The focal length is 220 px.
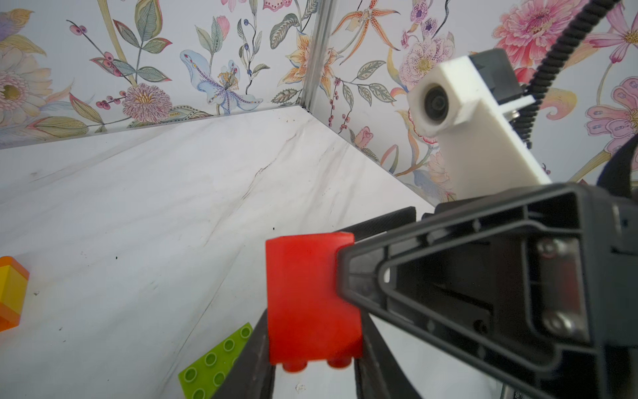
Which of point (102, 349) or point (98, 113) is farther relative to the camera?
point (98, 113)

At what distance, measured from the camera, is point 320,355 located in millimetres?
69

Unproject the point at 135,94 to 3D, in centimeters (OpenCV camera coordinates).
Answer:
(-37.4, -19.3, 46.1)

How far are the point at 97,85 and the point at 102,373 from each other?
45.2cm

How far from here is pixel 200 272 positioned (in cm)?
29.6

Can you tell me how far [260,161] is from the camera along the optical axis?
490mm

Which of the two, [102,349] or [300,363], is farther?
[102,349]

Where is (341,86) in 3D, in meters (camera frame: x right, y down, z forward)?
(0.080, -0.316, 0.700)

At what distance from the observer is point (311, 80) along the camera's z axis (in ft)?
2.446

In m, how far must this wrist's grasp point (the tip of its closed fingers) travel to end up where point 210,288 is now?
0.242

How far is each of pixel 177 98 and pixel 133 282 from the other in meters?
0.412

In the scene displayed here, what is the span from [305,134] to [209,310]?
1.529ft

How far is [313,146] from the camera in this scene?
23.15 inches

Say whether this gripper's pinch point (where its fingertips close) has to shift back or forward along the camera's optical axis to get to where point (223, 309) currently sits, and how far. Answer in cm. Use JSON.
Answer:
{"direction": "forward", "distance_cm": 17.7}

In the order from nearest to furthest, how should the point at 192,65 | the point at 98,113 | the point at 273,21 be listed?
the point at 98,113 < the point at 192,65 < the point at 273,21

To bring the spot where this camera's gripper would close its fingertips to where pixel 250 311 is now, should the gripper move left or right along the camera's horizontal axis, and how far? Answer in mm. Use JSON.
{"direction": "left", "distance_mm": 82}

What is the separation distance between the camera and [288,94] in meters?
0.748

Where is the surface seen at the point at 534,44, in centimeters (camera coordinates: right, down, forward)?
(38.4, -24.7, 39.3)

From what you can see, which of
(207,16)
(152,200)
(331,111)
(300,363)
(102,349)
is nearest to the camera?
(300,363)

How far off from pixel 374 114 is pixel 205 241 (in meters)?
0.542

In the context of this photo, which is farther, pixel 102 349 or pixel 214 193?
pixel 214 193

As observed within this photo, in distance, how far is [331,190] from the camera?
0.481m

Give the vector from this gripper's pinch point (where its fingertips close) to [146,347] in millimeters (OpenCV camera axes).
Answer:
(-175, 98, 136)

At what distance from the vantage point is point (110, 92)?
43.4 centimetres

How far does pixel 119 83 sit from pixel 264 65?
0.336 m

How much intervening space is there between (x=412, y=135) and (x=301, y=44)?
412 millimetres

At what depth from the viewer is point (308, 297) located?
0.238 feet
